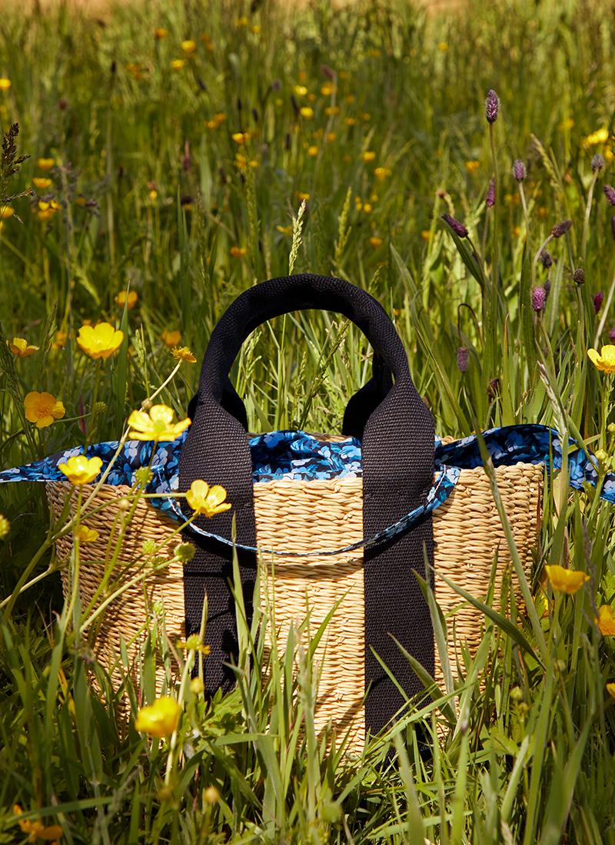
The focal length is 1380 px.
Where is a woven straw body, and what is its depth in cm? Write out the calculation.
Location: (314, 575)
Edge pixels: (81, 582), (531, 555)
Size in pixels = sqrt((531 - 81)**2 + (582 - 555)**2) = 451 px
Actual size ~ 24.8 cm
Depth = focal length * actual size / size in pixels = 1380 * 24.8 / 451 = 75.9 cm
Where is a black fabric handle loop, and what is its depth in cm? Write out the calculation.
Location: (382, 487)
Edge pixels: (284, 277), (372, 730)
Size in pixels = sqrt((372 - 284)**2 + (730 - 277)**2) = 461 px
Actual size ~ 25.2 cm
Depth = focal length * actual size / size in pixels = 1380 * 25.2 / 461 = 75.4 cm
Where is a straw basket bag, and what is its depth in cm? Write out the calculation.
Location: (318, 525)
Edge pixels: (51, 498), (531, 548)
Size in pixels = sqrt((531 - 51)**2 + (548 - 498)**2) = 483 px
Actual size ~ 26.4 cm
Depth = focal length * actual size / size in pixels = 1380 * 26.4 / 483 = 75.4 cm
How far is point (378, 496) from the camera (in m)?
0.741
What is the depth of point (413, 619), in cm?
75.7
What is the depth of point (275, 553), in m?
0.742
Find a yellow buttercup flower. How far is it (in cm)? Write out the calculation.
Location: (156, 424)
Edge pixels: (128, 424), (190, 423)
Size in pixels = sqrt((190 - 128)**2 + (424 - 423)**2) = 62 px
Actual size ~ 3.0 cm
Depth = focal length * actual size / size in pixels = 1380 * 3.0 / 62 = 66.8 cm
